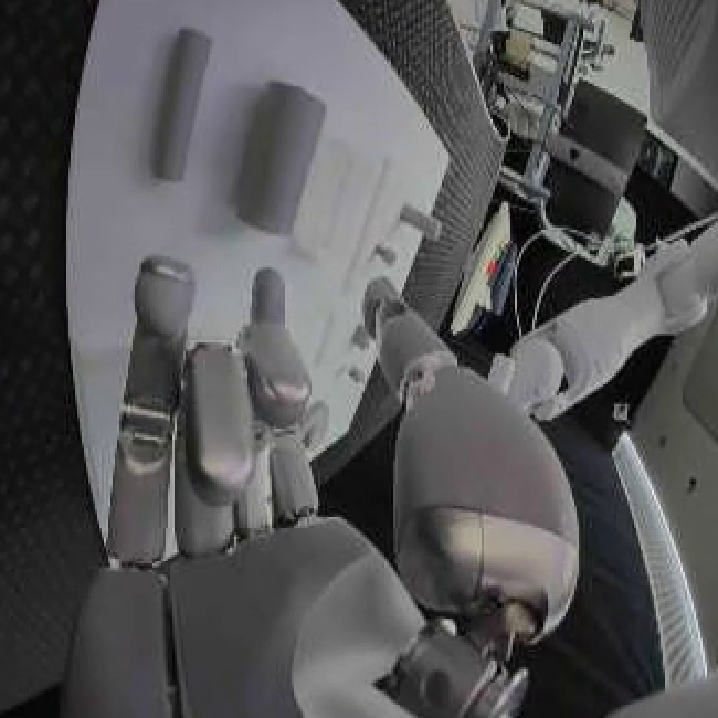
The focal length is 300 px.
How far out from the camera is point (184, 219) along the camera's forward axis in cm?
12.4

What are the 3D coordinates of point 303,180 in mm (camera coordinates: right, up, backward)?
(-26, 72, -136)

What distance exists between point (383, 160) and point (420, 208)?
0.120 metres

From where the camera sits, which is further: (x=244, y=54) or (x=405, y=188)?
(x=405, y=188)

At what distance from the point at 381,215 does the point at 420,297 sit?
25.1cm

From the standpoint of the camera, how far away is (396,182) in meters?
0.267

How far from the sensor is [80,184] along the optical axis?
7.5cm

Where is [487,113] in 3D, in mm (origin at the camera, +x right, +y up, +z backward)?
(224, 323, -409)

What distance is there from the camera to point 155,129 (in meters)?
0.092

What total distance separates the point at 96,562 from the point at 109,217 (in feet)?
0.753

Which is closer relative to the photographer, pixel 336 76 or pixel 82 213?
pixel 82 213

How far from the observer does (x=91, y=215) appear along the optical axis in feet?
0.276

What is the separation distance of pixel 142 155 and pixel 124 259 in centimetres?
4.0

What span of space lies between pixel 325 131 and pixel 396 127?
0.092m

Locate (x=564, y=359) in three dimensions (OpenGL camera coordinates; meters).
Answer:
(0.307, -0.002, -0.388)

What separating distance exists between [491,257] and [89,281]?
5.341 feet

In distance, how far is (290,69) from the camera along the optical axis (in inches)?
5.12

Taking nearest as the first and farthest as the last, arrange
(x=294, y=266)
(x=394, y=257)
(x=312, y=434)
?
(x=294, y=266) → (x=394, y=257) → (x=312, y=434)

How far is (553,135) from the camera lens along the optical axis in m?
0.915

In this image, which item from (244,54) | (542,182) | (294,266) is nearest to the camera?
(244,54)

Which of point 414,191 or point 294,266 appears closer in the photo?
point 294,266

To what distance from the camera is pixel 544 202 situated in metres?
0.997

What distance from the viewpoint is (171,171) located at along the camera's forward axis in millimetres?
97
